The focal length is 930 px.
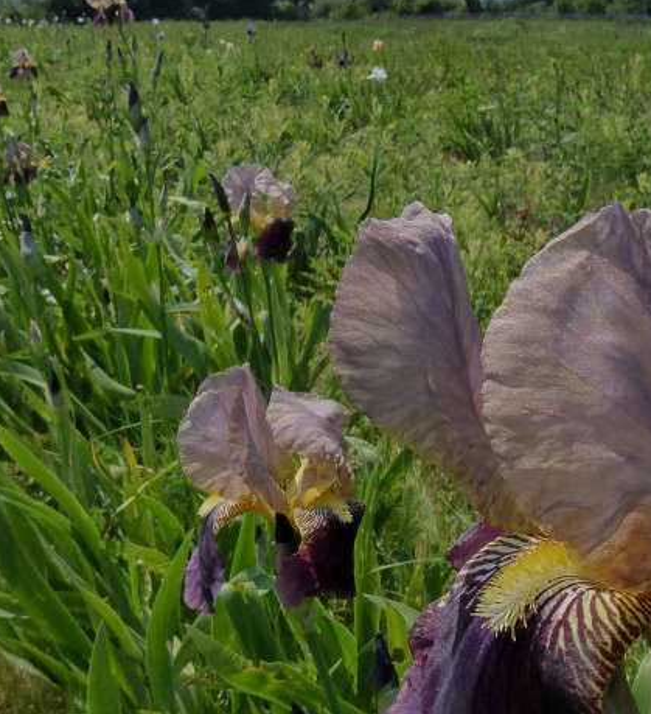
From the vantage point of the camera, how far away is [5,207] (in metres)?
3.92

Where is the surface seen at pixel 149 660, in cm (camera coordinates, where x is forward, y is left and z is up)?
(164, 30, -53)

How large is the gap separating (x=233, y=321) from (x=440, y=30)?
21.9m

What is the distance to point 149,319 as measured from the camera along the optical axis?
340 cm

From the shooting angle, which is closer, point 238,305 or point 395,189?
point 238,305

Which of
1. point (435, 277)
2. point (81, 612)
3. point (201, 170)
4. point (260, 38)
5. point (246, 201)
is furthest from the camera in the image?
point (260, 38)

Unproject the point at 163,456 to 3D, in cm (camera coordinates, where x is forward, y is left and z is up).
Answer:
(293, 49, -31)

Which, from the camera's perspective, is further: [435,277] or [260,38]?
[260,38]

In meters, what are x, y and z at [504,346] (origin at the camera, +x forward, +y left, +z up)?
(0.79, -0.15, 0.01)

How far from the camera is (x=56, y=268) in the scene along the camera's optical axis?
435cm

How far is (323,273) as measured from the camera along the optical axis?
4450 millimetres

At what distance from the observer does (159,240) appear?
3517 millimetres

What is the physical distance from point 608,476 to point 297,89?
939 cm

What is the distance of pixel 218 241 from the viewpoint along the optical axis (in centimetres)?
321

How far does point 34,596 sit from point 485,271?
281cm

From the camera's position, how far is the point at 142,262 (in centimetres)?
360

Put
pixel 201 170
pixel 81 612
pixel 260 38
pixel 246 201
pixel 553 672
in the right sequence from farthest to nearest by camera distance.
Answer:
1. pixel 260 38
2. pixel 201 170
3. pixel 246 201
4. pixel 81 612
5. pixel 553 672

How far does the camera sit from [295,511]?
1.68m

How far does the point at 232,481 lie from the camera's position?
165 centimetres

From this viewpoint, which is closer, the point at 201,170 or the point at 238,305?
the point at 238,305

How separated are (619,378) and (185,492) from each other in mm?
2016

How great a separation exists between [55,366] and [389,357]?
1.63 metres

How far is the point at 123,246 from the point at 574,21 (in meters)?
33.9
